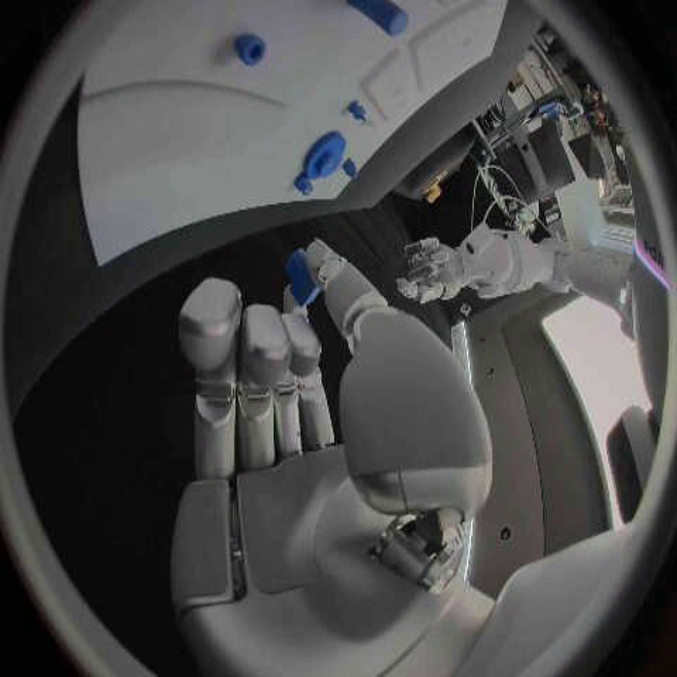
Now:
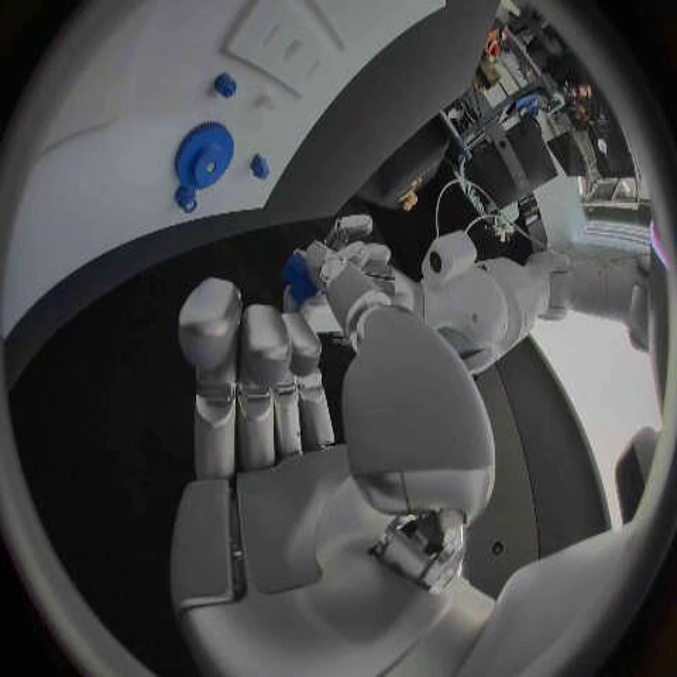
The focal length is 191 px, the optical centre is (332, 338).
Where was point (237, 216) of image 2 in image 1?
[317, 203]
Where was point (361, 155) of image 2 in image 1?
[407, 159]
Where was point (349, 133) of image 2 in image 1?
[404, 143]
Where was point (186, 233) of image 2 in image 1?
[283, 211]
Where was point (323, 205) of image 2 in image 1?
[370, 198]
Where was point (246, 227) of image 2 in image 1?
[318, 213]
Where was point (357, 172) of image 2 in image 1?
[401, 172]
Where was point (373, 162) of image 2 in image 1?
[413, 164]
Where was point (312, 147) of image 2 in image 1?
[379, 154]
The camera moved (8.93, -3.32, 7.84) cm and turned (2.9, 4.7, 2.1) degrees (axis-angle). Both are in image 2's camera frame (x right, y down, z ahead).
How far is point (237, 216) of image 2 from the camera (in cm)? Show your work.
Same point in image 1: (317, 203)
Lens distortion: too large to triangulate
Depth by eye ≈ 26.3 cm
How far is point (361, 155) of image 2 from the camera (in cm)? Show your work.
Same point in image 1: (407, 159)
Lens distortion: too large to triangulate
Depth by eye ≈ 37.7 cm
